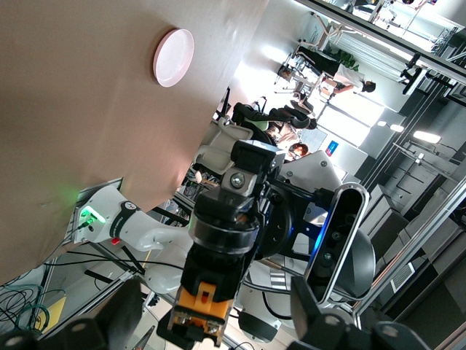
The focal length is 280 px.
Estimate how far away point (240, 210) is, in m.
0.22
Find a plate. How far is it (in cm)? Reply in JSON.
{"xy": [175, 49], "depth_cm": 89.8}
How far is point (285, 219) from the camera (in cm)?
27.8
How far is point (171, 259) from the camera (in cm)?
90.3
